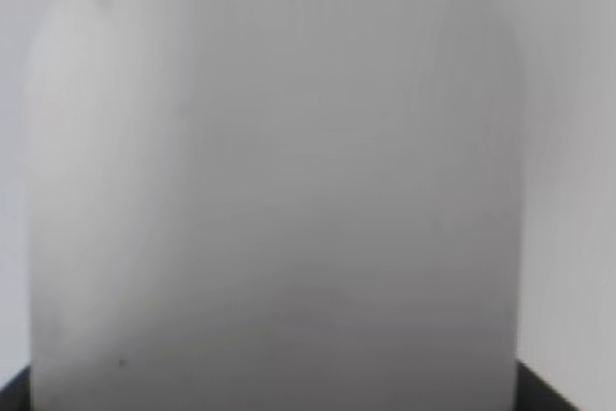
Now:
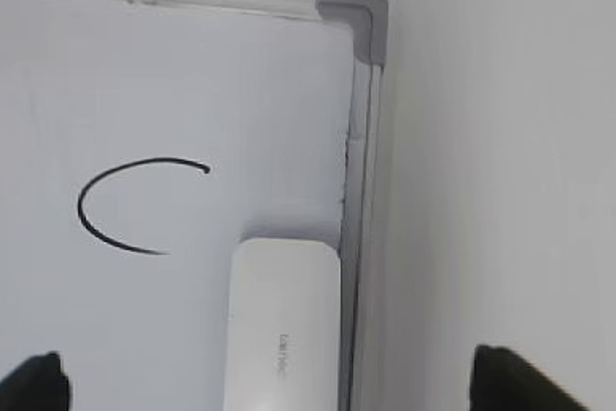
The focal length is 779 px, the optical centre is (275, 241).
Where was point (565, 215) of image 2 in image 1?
out of view
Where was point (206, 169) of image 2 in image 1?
out of view
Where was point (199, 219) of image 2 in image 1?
out of view
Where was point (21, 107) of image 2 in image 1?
out of view
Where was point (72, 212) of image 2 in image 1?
out of view
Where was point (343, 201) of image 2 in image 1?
out of view
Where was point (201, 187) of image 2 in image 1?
out of view
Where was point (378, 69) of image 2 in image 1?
out of view
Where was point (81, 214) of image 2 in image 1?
out of view
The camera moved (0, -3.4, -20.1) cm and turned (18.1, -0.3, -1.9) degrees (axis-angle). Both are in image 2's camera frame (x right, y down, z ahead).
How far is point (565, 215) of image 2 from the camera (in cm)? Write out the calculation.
Same point in image 1: out of view, so can't triangulate
Depth by eye ~ 47.3 cm
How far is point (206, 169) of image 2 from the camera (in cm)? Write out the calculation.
Same point in image 1: out of view, so can't triangulate
Depth by eye ~ 47.3 cm
